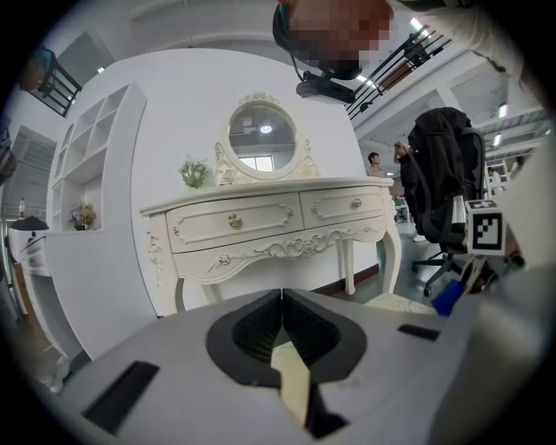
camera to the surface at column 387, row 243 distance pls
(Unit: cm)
The depth is 52.2 cm.
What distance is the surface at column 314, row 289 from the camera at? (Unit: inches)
I'd say 34.9 in.
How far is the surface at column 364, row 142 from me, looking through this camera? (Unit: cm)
300.9 cm.
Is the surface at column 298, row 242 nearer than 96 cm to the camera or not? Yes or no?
yes
